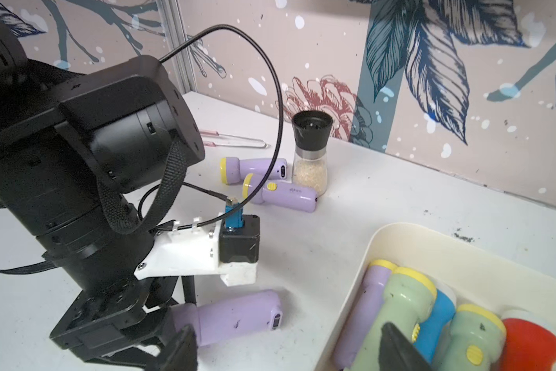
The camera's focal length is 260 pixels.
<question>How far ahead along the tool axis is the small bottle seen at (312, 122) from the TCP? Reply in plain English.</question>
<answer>Measured along the approach axis, the fingertips are short of the small bottle seen at (312, 122) by 34.6 cm.</answer>
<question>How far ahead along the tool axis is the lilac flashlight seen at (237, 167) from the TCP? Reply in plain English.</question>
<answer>Measured along the approach axis, the fingertips are short of the lilac flashlight seen at (237, 167) by 36.9 cm.</answer>
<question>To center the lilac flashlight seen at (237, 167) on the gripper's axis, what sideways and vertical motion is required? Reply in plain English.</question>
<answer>The in-plane displacement from the gripper axis to the lilac flashlight seen at (237, 167) amounts to 9.5 cm left and 9.4 cm down.</answer>
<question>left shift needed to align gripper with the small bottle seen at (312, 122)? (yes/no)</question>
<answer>no</answer>
